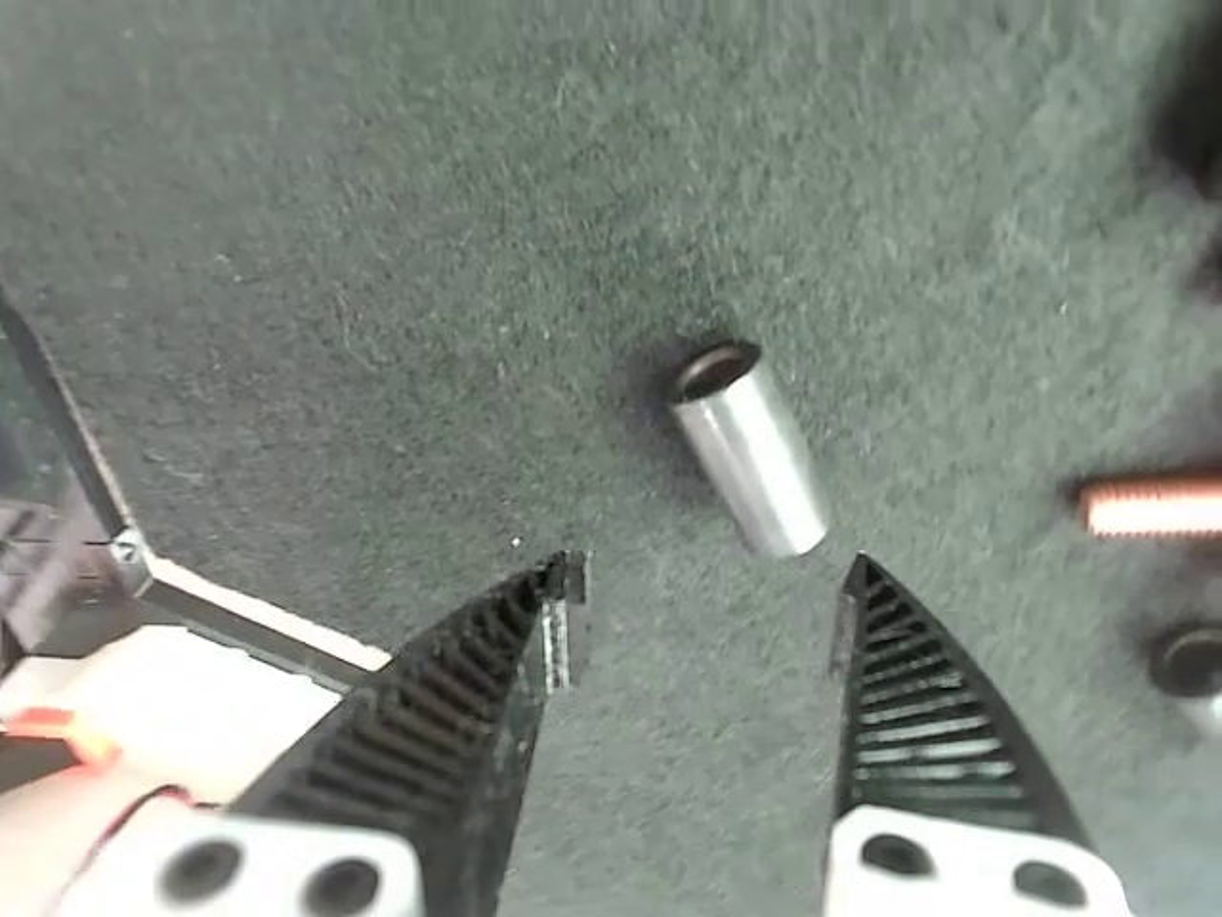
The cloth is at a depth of 0.15 meters.
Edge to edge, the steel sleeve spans 0.02 meters.
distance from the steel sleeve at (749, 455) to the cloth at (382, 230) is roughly 0.07 meters
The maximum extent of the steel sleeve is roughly 0.04 meters.
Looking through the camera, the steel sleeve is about 0.15 meters away.
